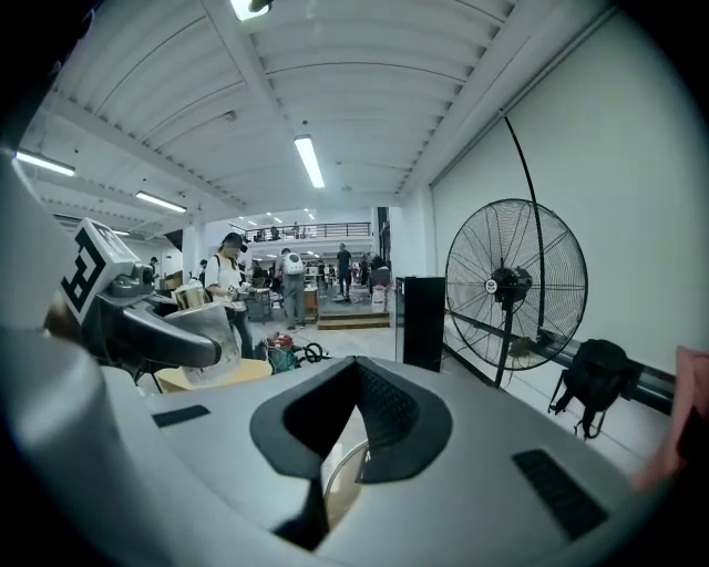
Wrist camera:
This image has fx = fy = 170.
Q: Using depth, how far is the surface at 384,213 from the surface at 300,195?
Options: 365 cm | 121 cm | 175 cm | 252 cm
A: 252 cm
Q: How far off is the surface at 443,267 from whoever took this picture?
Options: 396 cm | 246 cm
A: 246 cm
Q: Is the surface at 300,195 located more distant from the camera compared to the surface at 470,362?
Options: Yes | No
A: Yes
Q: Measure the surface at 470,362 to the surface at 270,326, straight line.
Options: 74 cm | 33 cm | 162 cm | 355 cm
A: 355 cm
